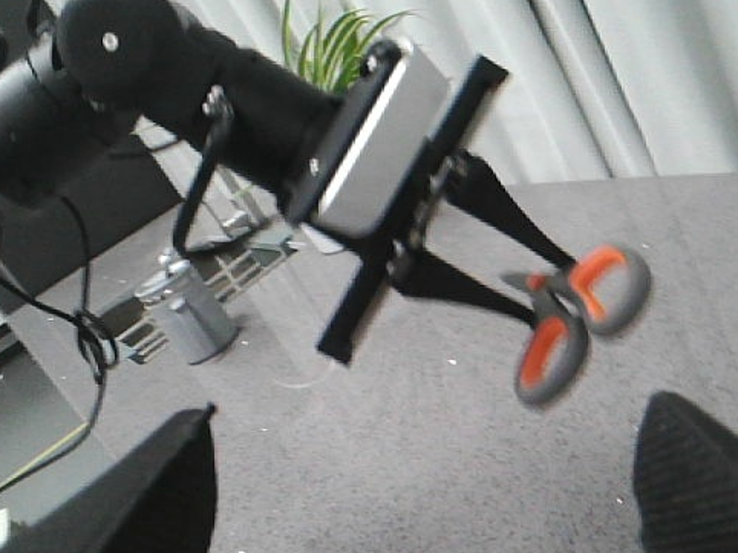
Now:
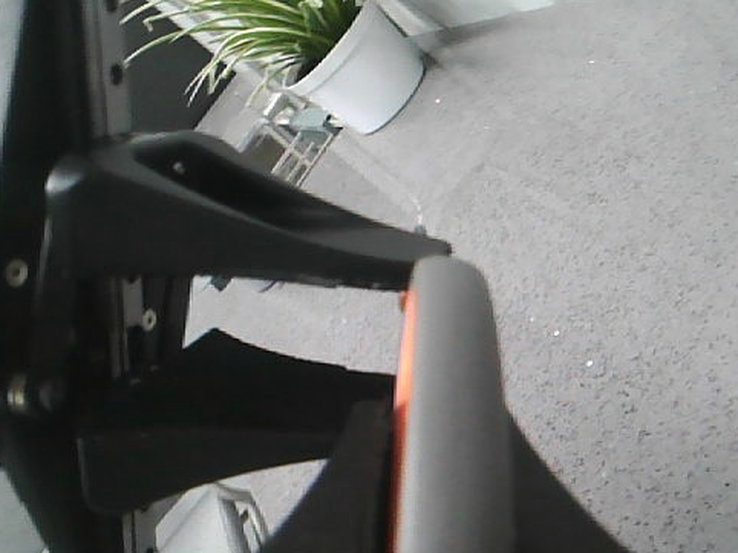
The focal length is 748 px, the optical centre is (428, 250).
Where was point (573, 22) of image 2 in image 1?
[534, 196]
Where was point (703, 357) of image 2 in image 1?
[625, 407]
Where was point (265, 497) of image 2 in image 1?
hidden
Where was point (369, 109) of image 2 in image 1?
hidden
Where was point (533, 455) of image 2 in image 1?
on the gripper
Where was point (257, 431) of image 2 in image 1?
moved
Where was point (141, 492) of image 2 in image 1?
moved
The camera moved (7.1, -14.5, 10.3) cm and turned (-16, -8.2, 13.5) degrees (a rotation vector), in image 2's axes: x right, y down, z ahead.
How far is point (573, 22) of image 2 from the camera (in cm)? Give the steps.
Match in image 1: (534, 196)
Lens distortion: small
Without the rotation = (534, 196) rotated by (16, 8.2, -13.5) degrees = (614, -68)
Disparity in y = -68 − 22 = -90 px
Pixels from centre = -68 − 250 = -318 px
Depth = (focal length × move down − pixels from centre × move ahead) ÷ disparity = (748 × (-14.5) − (-318) × 10.3) ÷ (-90) = (-10846 − (-3275.4)) ÷ (-90) = -7570.6 ÷ (-90) = 84.1 cm
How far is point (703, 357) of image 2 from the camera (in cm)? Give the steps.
Match in image 1: (625, 407)
Lens distortion: small
Without the rotation = (625, 407) rotated by (16, 8.2, -13.5) degrees = (750, 135)
Disparity in y = 135 − 357 = -222 px
Pixels from centre = 135 − 250 = -115 px
Depth = (focal length × move down − pixels from centre × move ahead) ÷ disparity = (748 × (-14.5) − (-115) × 10.3) ÷ (-222) = (-10846 − (-1184.5)) ÷ (-222) = -9661.5 ÷ (-222) = 43.5 cm
